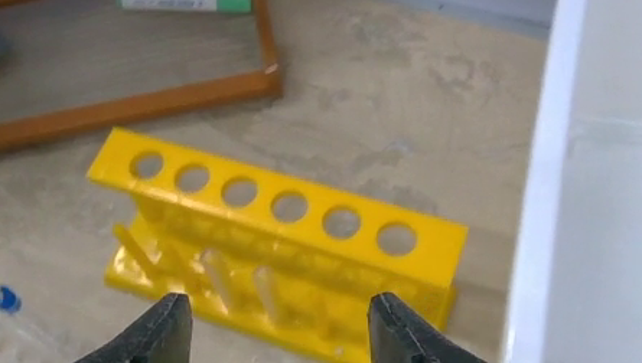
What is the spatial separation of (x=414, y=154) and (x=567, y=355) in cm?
17.8

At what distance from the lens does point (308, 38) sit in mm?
552

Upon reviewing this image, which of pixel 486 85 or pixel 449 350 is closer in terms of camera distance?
pixel 449 350

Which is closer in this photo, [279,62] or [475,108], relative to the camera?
[475,108]

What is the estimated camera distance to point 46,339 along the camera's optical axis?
1.376ft

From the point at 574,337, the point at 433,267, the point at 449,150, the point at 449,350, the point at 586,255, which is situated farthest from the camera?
the point at 449,150

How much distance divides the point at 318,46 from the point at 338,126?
0.087 m

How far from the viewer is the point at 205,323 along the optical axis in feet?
1.372

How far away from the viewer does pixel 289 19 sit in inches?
22.24

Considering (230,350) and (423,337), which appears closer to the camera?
(423,337)

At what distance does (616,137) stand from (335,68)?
0.222 metres

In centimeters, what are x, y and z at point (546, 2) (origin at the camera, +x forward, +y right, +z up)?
(53.4, 18.3, 14.6)

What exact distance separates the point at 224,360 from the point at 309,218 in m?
0.125

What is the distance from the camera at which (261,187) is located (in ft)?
1.201

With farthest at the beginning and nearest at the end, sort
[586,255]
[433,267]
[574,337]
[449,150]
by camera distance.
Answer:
[449,150] > [586,255] > [574,337] > [433,267]

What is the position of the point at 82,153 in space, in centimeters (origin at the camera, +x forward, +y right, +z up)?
(50.2, -19.5, 2.3)

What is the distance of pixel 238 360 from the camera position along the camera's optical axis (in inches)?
15.87

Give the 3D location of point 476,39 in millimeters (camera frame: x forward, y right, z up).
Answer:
(534, 127, 116)

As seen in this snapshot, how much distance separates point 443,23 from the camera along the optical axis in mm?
547

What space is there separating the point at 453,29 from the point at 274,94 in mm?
164

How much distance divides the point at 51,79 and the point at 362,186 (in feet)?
0.957

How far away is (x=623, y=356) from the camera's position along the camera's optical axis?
0.387 metres

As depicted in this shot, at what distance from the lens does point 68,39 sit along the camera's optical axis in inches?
21.94
